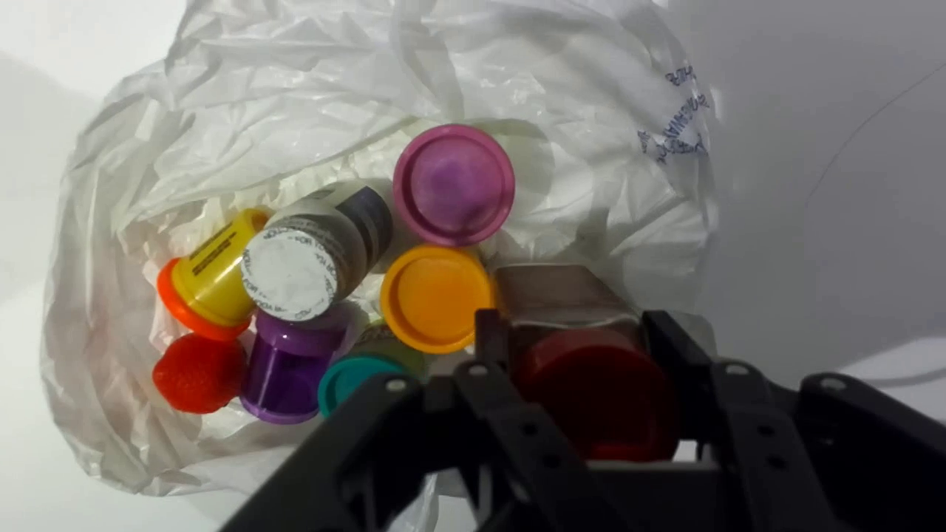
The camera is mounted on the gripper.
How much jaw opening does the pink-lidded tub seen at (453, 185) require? 0.050 meters.
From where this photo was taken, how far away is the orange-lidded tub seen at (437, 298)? 0.243 meters.
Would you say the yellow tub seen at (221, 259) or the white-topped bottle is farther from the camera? The yellow tub.
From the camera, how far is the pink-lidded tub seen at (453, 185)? 0.226 meters.
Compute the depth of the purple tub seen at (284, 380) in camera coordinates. 0.282 meters.
